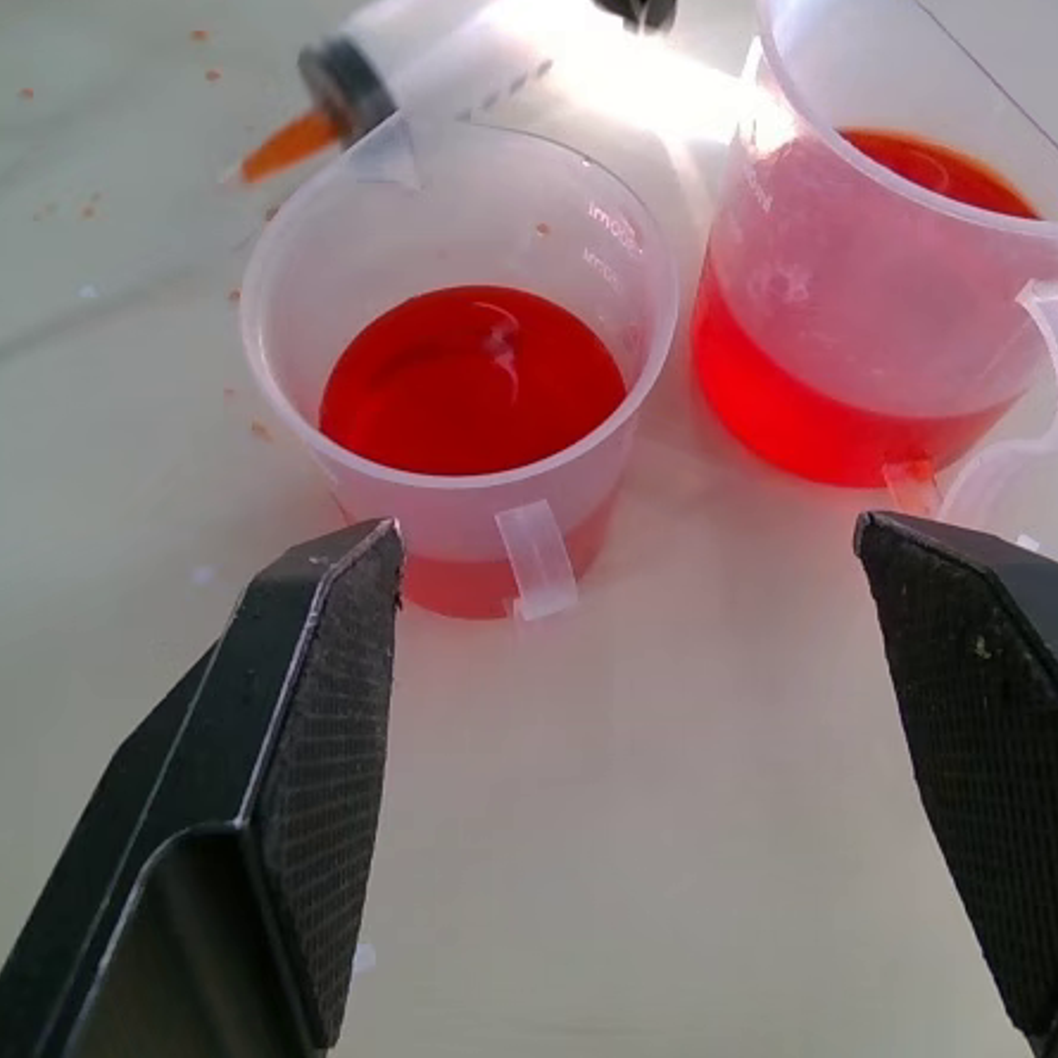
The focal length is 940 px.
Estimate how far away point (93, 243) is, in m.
0.27
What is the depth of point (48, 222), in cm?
26.9
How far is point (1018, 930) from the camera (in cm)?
6.9
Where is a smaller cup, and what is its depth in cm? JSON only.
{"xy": [431, 208], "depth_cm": 19.4}
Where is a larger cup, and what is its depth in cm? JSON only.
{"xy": [876, 350], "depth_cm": 19.5}
